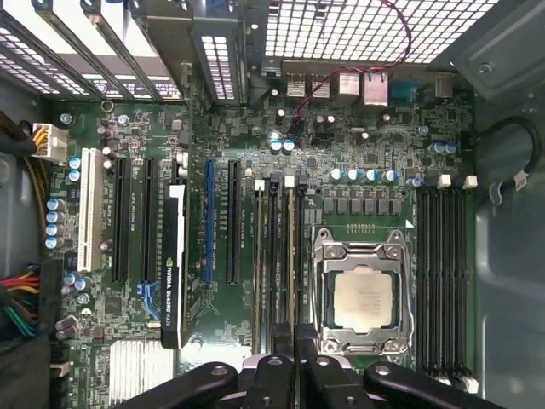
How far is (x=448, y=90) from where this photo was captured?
0.788 feet

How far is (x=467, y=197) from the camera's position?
25.9cm

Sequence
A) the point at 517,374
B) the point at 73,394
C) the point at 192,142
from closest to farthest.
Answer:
the point at 192,142
the point at 517,374
the point at 73,394

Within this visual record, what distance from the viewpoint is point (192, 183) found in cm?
18.7

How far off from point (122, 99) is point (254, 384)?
22.5cm

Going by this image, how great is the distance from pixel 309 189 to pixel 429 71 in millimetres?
118

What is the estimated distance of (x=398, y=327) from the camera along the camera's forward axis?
24.9cm

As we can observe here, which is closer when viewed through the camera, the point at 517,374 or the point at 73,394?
the point at 517,374

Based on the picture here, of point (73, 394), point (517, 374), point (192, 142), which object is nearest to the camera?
point (192, 142)

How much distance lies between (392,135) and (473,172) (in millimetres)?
71

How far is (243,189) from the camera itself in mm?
253

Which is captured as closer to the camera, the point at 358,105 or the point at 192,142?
the point at 192,142

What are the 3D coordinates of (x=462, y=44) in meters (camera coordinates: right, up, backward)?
(0.113, 0.097, -0.197)

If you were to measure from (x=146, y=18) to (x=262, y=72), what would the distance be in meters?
0.099

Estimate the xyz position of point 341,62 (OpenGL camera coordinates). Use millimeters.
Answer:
(46, 97, -223)

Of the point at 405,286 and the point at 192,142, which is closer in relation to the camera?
the point at 192,142

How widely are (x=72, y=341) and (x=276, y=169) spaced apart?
194 millimetres

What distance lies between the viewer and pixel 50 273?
22.8 cm

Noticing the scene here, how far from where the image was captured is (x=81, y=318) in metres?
0.243

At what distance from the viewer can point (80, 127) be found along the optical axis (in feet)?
0.815

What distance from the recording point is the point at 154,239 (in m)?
0.245

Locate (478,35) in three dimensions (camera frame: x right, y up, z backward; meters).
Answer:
(0.114, 0.096, -0.185)

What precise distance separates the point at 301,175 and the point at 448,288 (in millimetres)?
142
